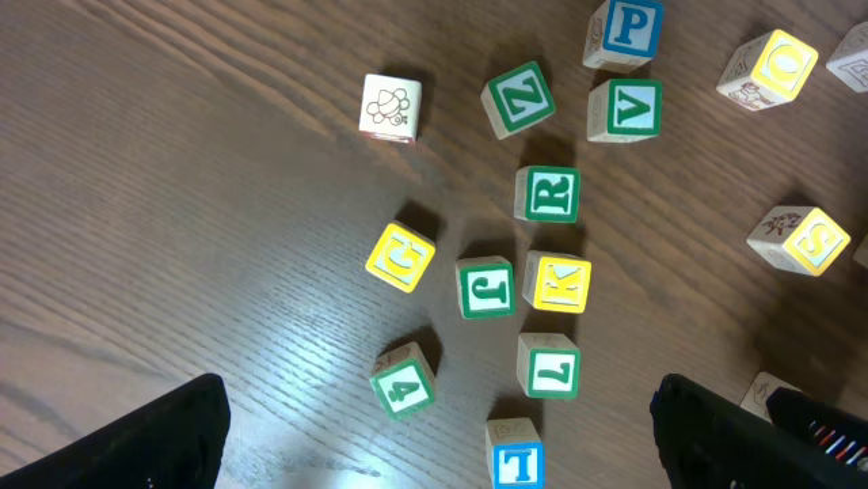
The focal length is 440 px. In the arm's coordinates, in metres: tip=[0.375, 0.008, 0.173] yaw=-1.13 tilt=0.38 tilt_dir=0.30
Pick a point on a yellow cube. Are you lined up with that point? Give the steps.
Yellow cube: at (402, 256)
Going straight down, the gripper lands at: (419, 283)
Offset right in the picture: about -0.010 m
Offset up in the picture: about 0.015 m
Picture right, in the arm's axes = (cos(yaw), sin(yaw)) = (cos(-1.13), sin(-1.13)) = (0.427, -0.904)
Picture up, in the arm's axes = (-sin(yaw), cos(yaw)) = (0.904, 0.427)
Move = offset right * picture right + offset up * picture up = -0.010 * (0.427, -0.904) + 0.015 * (0.904, 0.427) = (0.009, 0.015) m
Target = tip + move = (0.375, 0.008) + (0.009, 0.015) = (0.384, 0.023) m
Length of the move = sqrt(0.009^2 + 0.015^2) = 0.017 m
Lined up (within 0.02 m)? 0.017 < 0.02, so yes
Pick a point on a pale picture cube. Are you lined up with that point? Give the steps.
Pale picture cube: at (393, 94)
Going straight down, the gripper lands at: (419, 283)
Offset right in the picture: about -0.015 m
Offset up in the picture: about 0.102 m
Picture right, in the arm's axes = (cos(yaw), sin(yaw)) = (cos(-1.13), sin(-1.13)) = (0.427, -0.904)
Picture up, in the arm's axes = (-sin(yaw), cos(yaw)) = (0.904, 0.427)
Move = offset right * picture right + offset up * picture up = -0.015 * (0.427, -0.904) + 0.102 * (0.904, 0.427) = (0.086, 0.057) m
Target = tip + move = (0.375, 0.008) + (0.086, 0.057) = (0.461, 0.065) m
Length of the move = sqrt(0.086^2 + 0.057^2) = 0.103 m
Lined up (within 0.02 m)? 0.103 >= 0.02, so no
